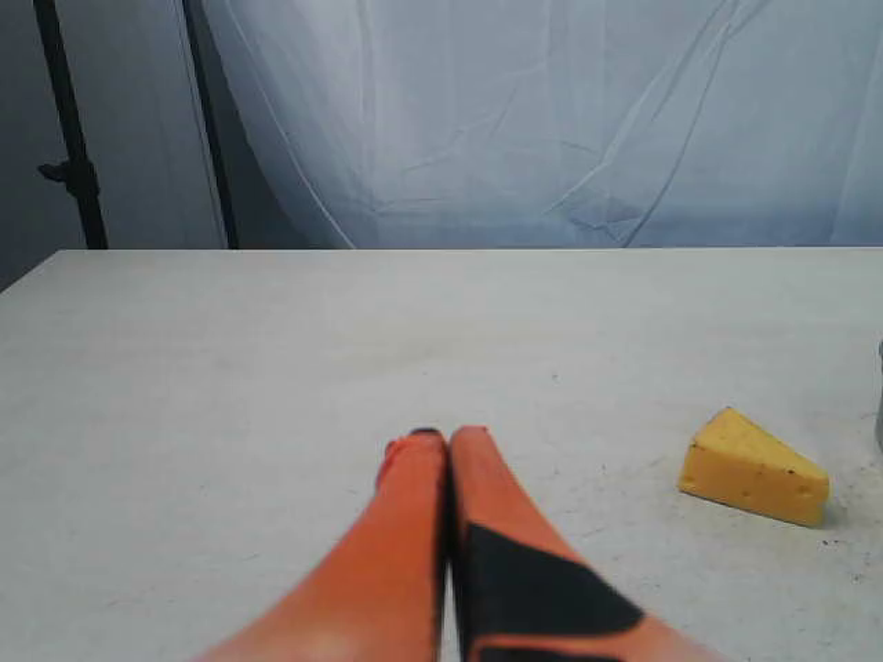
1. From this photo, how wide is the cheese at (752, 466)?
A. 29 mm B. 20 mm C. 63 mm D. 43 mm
D
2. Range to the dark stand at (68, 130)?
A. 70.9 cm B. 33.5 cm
A
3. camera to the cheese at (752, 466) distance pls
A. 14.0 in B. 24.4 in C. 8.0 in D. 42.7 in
A
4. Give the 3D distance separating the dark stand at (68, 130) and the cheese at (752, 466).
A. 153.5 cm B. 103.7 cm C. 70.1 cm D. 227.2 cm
C
